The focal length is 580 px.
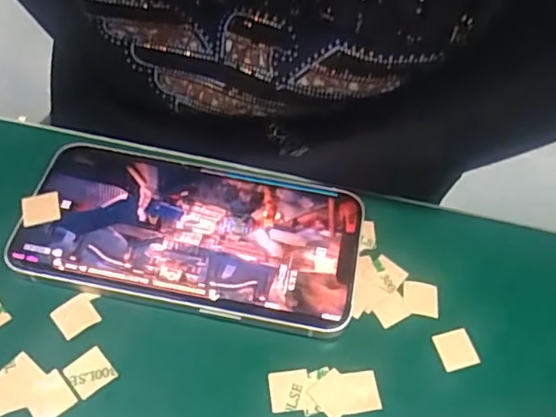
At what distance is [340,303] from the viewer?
0.768 feet

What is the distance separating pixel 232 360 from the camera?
226 millimetres

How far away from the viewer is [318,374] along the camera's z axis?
0.740 feet

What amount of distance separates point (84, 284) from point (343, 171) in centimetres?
13.0

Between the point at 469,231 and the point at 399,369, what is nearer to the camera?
the point at 399,369

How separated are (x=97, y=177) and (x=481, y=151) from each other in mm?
168

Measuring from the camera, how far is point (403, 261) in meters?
0.258

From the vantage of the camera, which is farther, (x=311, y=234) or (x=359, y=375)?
(x=311, y=234)

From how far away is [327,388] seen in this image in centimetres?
22.3

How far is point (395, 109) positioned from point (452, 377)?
0.121 metres

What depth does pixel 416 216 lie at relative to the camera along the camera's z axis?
0.873 feet

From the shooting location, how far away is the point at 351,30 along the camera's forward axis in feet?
0.730

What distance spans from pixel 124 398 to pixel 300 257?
0.089 m

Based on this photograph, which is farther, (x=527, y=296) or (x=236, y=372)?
(x=527, y=296)

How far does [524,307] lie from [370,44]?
132 mm

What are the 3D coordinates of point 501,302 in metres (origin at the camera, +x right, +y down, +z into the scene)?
(0.097, 0.041, 0.251)

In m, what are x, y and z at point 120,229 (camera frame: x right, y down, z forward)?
(-0.068, 0.009, 0.248)

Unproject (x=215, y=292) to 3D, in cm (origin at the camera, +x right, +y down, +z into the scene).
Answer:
(-2.5, 3.4, 23.4)

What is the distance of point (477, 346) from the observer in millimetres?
239

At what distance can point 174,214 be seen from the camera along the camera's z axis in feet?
0.834
